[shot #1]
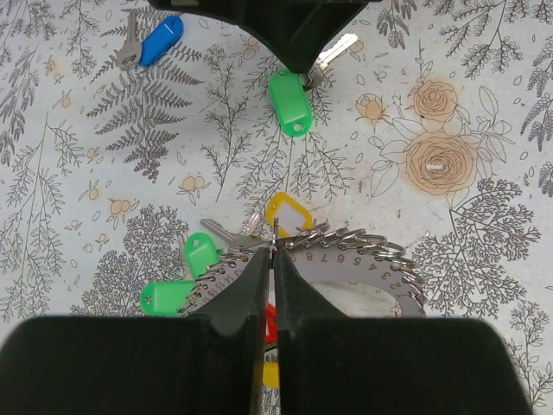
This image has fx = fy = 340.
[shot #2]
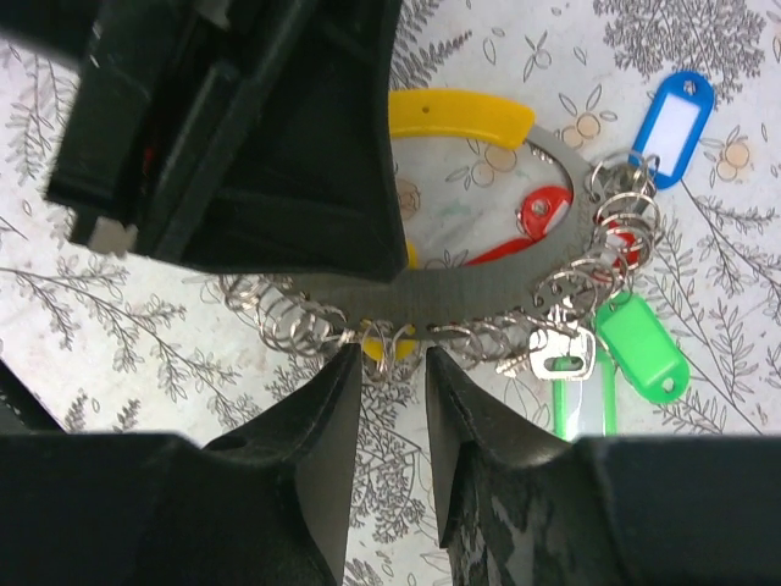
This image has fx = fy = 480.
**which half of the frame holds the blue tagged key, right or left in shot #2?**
Right.

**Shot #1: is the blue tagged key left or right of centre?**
Left.

